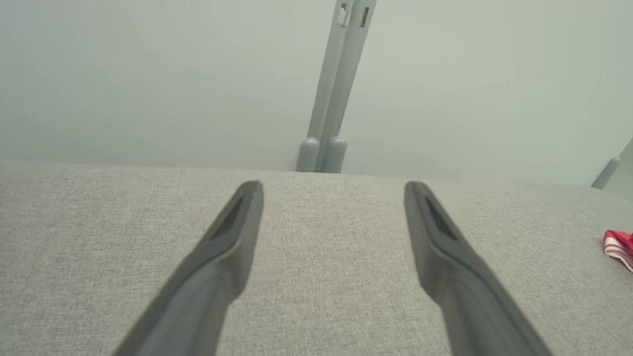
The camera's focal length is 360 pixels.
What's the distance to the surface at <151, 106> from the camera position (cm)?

55.9 cm.

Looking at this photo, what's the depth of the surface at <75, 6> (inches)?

17.7 in.

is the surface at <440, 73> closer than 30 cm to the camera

No.

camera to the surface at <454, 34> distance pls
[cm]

63.2 cm.

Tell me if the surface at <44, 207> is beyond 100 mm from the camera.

Yes.

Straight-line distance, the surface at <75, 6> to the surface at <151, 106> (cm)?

16.3 cm.

